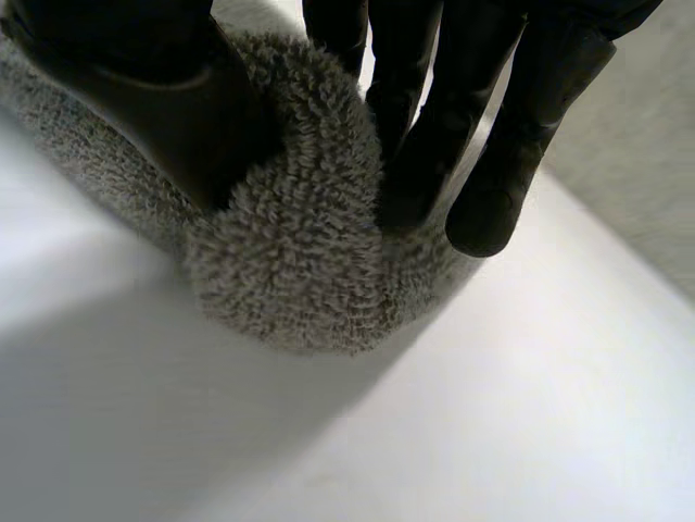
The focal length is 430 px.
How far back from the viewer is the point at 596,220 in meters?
0.527

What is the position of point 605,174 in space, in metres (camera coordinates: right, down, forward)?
(0.329, -0.104, 0.533)

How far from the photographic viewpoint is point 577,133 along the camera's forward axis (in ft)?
1.762

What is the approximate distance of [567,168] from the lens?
554 mm

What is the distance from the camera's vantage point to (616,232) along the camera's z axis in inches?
21.39

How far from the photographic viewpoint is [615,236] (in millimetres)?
541

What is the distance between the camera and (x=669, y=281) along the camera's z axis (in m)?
0.525

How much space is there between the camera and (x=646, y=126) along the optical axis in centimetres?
49.7

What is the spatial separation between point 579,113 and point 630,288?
226mm

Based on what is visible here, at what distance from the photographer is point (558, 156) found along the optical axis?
0.556 m

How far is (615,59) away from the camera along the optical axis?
19.50 inches

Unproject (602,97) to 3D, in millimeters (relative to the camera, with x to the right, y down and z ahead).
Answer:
(312, -193, 512)

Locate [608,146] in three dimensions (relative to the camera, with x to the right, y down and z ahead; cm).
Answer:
(32.6, -13.7, 52.2)
